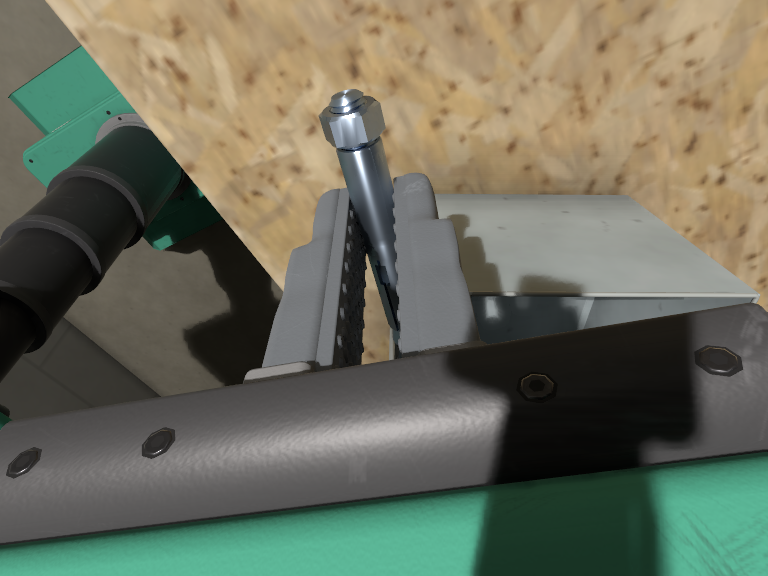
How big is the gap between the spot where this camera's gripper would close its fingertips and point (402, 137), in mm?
194

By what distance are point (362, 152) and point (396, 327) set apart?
64mm

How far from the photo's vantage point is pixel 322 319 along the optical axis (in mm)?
100

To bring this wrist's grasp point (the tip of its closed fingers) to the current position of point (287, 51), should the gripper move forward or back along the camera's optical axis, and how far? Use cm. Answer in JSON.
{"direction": "forward", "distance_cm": 14.4}

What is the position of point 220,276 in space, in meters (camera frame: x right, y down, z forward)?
(-0.515, -0.036, 1.531)

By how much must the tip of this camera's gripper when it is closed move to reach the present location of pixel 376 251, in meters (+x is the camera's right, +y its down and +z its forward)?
(-0.001, 0.013, -0.005)

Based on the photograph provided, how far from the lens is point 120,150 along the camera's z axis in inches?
34.96

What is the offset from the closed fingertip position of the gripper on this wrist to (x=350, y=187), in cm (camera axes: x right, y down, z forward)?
(-0.8, -0.3, -1.7)

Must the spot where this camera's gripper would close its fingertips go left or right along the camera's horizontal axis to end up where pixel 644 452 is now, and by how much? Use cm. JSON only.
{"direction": "right", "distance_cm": 2.8}

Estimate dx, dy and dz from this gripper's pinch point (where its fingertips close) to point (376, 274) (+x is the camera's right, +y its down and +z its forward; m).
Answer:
(-0.001, 0.020, 0.002)

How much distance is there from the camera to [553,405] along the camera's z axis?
0.057 meters

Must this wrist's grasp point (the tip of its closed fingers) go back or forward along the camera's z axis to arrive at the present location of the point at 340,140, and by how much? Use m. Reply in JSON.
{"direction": "back", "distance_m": 0.027}

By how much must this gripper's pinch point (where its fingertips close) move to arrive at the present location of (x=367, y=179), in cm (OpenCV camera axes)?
(-0.3, -0.5, -2.1)

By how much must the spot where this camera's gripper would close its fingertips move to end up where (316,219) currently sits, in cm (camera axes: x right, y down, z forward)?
(-1.7, 0.5, -1.7)

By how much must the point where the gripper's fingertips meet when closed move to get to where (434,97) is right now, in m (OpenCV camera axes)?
(0.034, -0.098, 0.162)

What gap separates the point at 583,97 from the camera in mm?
313

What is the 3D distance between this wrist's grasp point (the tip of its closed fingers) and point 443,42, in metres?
0.192

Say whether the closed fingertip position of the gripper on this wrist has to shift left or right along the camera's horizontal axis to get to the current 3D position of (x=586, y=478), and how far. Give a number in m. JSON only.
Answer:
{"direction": "right", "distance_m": 0.022}
